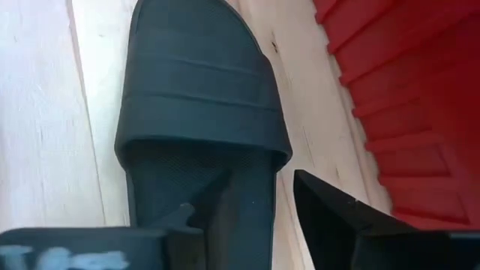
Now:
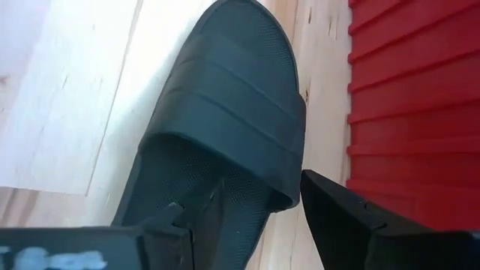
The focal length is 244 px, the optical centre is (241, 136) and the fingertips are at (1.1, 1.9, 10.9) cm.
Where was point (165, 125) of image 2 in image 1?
[125, 134]
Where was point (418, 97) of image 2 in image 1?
out of view
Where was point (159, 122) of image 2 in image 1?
[121, 133]
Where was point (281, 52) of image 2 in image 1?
[229, 20]
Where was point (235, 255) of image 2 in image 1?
[260, 224]
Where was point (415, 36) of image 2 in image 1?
out of view
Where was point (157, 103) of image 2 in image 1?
[119, 115]
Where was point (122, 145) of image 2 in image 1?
[117, 168]
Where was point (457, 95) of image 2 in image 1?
out of view
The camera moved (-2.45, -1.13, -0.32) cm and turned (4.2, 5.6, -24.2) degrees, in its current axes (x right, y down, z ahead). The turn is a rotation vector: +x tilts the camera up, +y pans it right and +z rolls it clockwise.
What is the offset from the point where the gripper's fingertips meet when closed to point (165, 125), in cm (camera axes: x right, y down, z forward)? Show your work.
Same point in image 1: (125, 134)
Lens distortion: small
Without the rotation = (125, 134) rotated by (-4.2, -5.6, 24.2) degrees = (104, 97)
Shift in x = 104 - 165 = -61 px
Pixels from centre = 104 - 241 = -137 px
Depth = (focal length * move right - pixels from centre * move ahead) / shift = (244 * (-2.45) - (-137) * (-0.32)) / (-61) = (-597.8 - 43.84) / (-61) = -641.64 / (-61) = 10.5 cm
Right of the camera = (x - centre x) * depth / focal length = (165 - 241) * 10.5 / 244 = -3.3 cm
Down from the camera = (y - centre y) * depth / focal length = (125 - 136) * 10.5 / 244 = -0.5 cm
Offset = (right, down, depth) - fingertips = (-3.3, -0.5, 10.5) - (1.1, 1.9, 10.9) = (-4.4, -2.4, -0.4) cm
Would closing now pinch that exact spot? no
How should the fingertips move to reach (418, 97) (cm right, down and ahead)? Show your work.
Same point in image 1: out of view, so can't triangulate
Depth: about 18.3 cm
Right of the camera: about 13.5 cm
Down from the camera: about -3.0 cm
Offset = (right, down, depth) - fingertips = (13.5, -3.0, 18.3) - (1.1, 1.9, 10.9) = (12.4, -4.9, 7.4) cm
Would closing now pinch that exact spot? no
